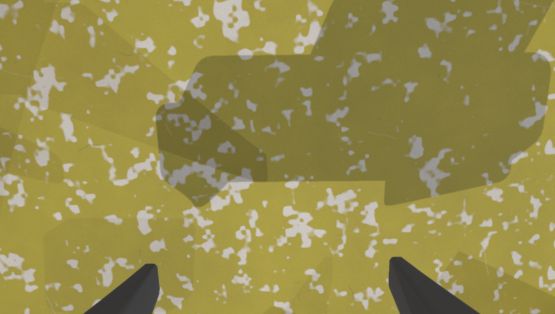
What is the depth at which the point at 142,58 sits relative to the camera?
0.177 m

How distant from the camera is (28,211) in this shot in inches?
7.67

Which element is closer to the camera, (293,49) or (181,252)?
(293,49)

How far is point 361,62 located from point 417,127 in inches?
1.52

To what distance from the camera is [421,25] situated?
0.565 feet

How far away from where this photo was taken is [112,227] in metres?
0.196

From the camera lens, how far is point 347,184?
0.190 m

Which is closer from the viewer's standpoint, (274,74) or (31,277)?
(274,74)

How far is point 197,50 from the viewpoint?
6.92 inches

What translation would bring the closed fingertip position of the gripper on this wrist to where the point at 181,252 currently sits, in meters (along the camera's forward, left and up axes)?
(0.054, 0.045, -0.005)

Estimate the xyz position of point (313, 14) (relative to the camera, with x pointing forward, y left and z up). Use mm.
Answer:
(172, -15, 60)

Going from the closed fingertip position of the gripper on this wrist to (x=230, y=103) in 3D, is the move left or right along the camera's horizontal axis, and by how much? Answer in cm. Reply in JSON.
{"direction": "left", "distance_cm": 2.0}

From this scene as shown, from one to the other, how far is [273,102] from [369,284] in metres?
0.101

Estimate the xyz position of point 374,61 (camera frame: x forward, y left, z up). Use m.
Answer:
(0.176, -0.042, 0.041)

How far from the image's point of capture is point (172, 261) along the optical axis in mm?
201

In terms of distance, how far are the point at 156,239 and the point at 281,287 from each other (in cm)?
6.5

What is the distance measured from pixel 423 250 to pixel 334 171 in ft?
0.194

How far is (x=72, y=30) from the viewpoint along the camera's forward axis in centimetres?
17.4

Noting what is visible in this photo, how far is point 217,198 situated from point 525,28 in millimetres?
152

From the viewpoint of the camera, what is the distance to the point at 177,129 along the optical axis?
18.4cm

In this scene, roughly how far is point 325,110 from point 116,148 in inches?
3.77

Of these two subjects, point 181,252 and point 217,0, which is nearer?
point 217,0

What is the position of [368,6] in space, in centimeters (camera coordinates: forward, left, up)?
(17.1, -3.8, 6.3)

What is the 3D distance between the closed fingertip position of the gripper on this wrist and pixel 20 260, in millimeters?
137
